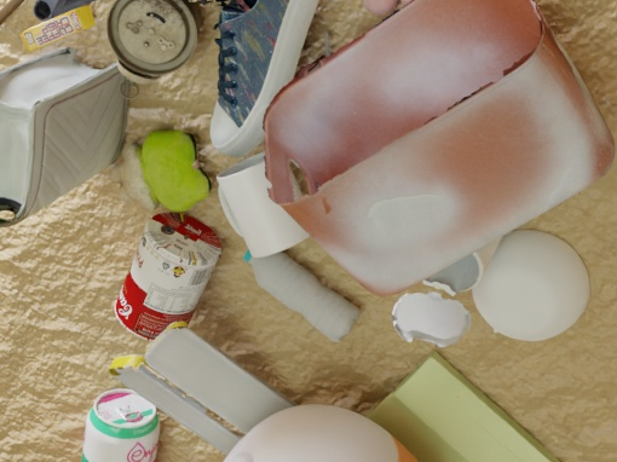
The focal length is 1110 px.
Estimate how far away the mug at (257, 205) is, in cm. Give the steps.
Endpoints: (234, 164), (283, 252)
True size ≈ 10.5 cm
Size in pixels = √((283 - 234)² + (252 - 164)²) = 101 px
Depth = focal length · true size / size in pixels = 1110 · 10.5 / 101 = 115.4 cm
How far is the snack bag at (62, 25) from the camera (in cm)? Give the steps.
Endpoints: (22, 42), (93, 13)
True size ≈ 8.3 cm
Size in pixels = √((93 - 22)² + (42 - 13)²) = 77 px
Depth = focal length · true size / size in pixels = 1110 · 8.3 / 77 = 119.6 cm
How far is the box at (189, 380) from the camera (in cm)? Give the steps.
Endpoints: (118, 357), (237, 442)
True size ≈ 16.3 cm
Size in pixels = √((237 - 118)² + (442 - 357)²) = 146 px
Depth = focal length · true size / size in pixels = 1110 · 16.3 / 146 = 123.9 cm
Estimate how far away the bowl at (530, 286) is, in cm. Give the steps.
Endpoints: (471, 290), (590, 290)
True size ≈ 11.5 cm
Size in pixels = 590 - 471 = 119 px
Depth = focal length · true size / size in pixels = 1110 · 11.5 / 119 = 107.3 cm
